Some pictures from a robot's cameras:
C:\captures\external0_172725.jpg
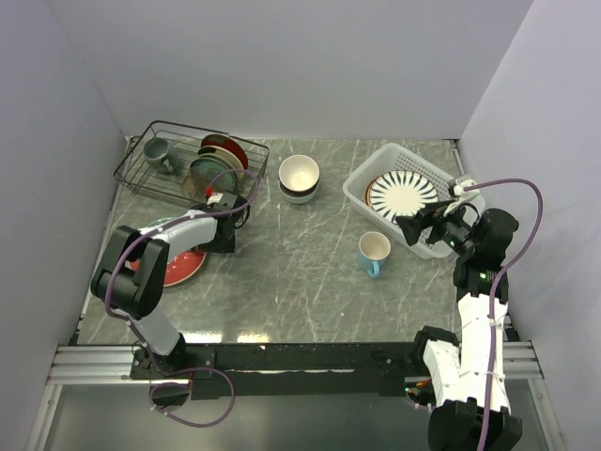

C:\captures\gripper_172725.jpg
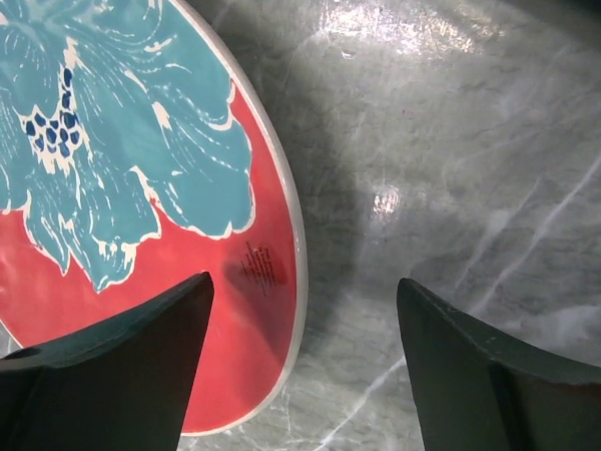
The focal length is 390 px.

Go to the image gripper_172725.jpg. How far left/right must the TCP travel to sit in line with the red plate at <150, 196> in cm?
6.6 centimetres left.
